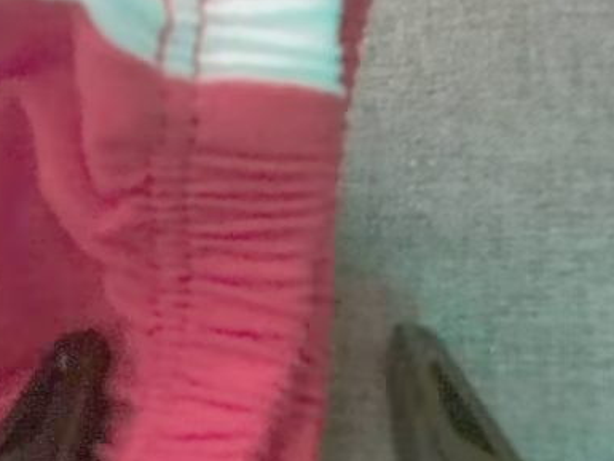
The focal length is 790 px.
Q: Depth of the spot at pixel column 120, row 181 from the viewer?
A: 7.8 cm
Q: Find the distance between the spot at pixel column 42, row 297 and the camera.
A: 9.1 cm
Q: What's the distance from my viewpoint to the spot at pixel column 456, row 3?
A: 12.7 cm
Q: Checking: how far is the spot at pixel column 292, row 2 from my camera right now?
A: 7.6 cm
